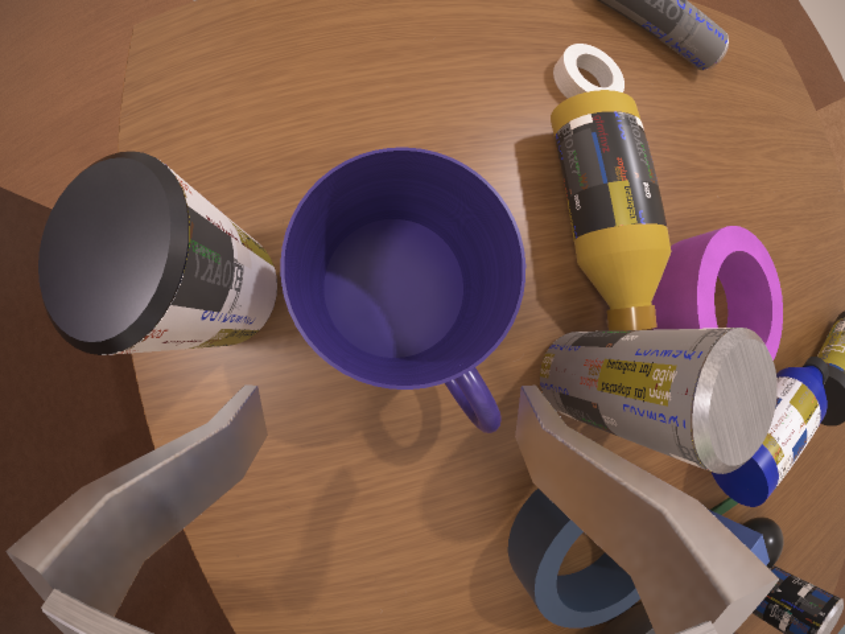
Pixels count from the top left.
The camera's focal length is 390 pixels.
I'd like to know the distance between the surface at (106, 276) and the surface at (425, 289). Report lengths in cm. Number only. 16.2
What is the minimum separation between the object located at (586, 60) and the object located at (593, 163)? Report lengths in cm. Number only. 2.1
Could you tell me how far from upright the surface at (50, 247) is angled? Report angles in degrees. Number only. 90
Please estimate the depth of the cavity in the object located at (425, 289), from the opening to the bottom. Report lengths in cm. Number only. 7.7
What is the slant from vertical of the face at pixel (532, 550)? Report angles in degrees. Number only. 0
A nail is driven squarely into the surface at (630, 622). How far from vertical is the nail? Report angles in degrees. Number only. 54
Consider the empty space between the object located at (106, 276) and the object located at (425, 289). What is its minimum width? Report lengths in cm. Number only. 2.0
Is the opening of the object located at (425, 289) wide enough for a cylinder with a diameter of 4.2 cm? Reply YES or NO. YES
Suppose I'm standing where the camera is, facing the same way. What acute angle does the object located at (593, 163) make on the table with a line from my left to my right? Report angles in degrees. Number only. 84
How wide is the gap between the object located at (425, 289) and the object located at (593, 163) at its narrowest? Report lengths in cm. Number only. 6.2
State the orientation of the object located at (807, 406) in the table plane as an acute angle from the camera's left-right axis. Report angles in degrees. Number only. 29
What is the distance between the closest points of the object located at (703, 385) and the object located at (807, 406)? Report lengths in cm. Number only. 11.4
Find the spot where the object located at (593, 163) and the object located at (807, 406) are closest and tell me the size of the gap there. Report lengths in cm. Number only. 12.4
